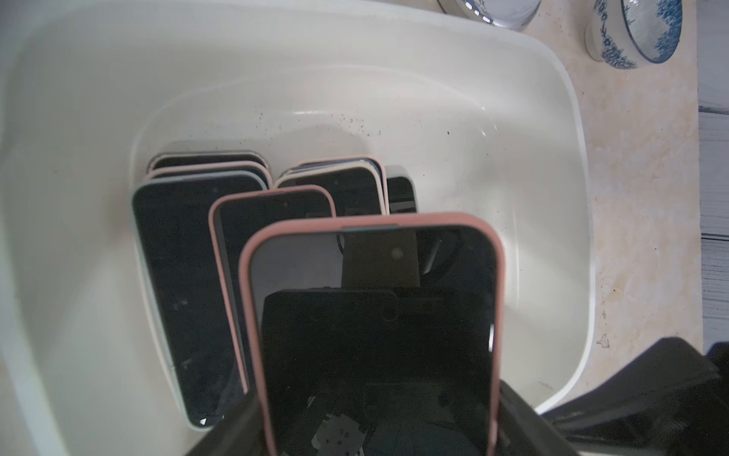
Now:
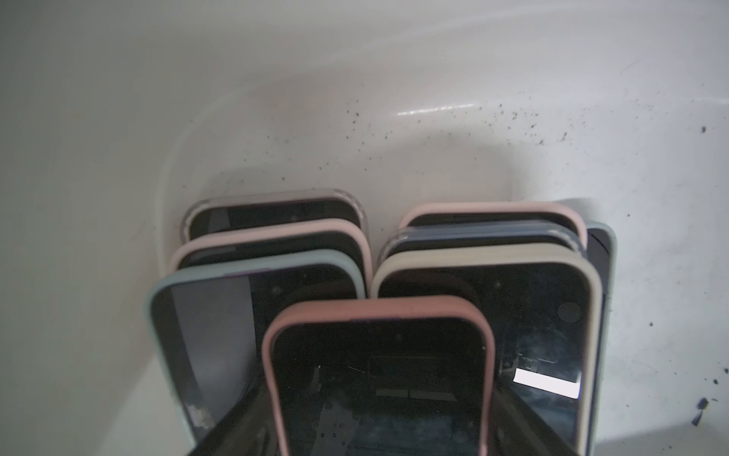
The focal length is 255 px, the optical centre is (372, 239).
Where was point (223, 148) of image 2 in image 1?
[177, 127]
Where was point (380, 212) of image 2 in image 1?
[280, 169]
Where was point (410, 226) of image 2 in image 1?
[295, 167]
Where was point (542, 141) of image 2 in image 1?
[368, 134]
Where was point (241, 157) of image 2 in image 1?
[189, 132]
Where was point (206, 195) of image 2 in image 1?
[163, 155]
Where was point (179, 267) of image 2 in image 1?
[150, 179]
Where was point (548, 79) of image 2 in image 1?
[364, 103]
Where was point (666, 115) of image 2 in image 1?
[427, 124]
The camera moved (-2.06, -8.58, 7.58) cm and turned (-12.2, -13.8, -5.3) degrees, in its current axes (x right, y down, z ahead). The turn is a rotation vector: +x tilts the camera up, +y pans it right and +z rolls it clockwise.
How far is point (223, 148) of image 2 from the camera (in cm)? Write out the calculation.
Match in image 1: (177, 127)
Lens distortion: small
Corrected for the turn = (177, 127) rotated by (12.2, 13.8, 5.3) degrees = (256, 61)
Disparity in y = 61 - 148 = -87 px
Pixels from centre = 61 - 239 = -178 px
Depth = (focal length · move down - pixels from centre · move ahead) / disparity = (255 · (-8.58) - (-178) · 7.58) / (-87) = (-2187.9 - (-1349.24)) / (-87) = -838.66 / (-87) = 9.6 cm
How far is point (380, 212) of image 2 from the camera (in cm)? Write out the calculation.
Match in image 1: (280, 169)
Lens distortion: small
Corrected for the turn = (280, 169) rotated by (12.2, 13.8, 5.3) degrees = (350, 106)
Disparity in y = 106 - 212 = -106 px
Pixels from centre = 106 - 239 = -133 px
Depth = (focal length · move down - pixels from centre · move ahead) / disparity = (255 · (-8.58) - (-133) · 7.58) / (-106) = (-2187.9 - (-1008.14)) / (-106) = -1179.76 / (-106) = 11.1 cm
